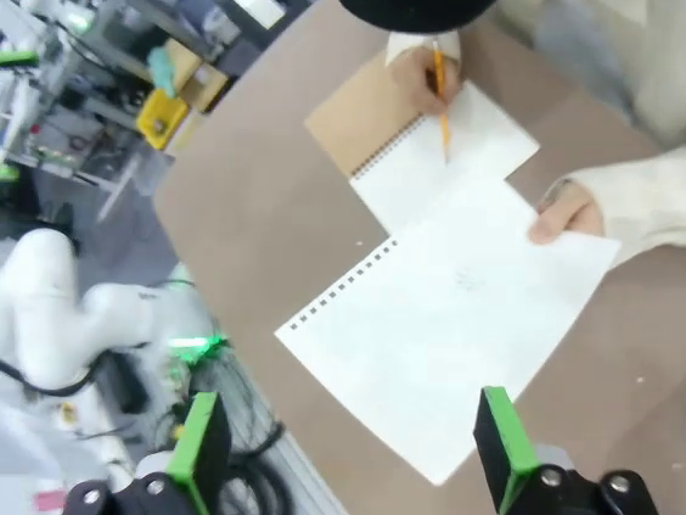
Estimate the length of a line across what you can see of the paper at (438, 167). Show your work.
Actual size: about 20.8 cm
Edge pixels: (377, 217), (505, 114)
Size in the image = sqrt((505 - 377)^2 + (217 - 114)^2) = 164 px
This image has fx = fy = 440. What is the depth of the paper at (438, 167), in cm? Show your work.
Depth = focal length * actual size / size in the image = 440 * 20.8 / 164 = 55.8 cm
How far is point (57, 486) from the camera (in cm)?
93.2
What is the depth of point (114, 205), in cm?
220.0
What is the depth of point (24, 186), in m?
2.27
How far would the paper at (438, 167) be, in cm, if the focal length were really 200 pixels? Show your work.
Depth = focal length * actual size / size in the image = 200 * 20.8 / 164 = 25.4 cm
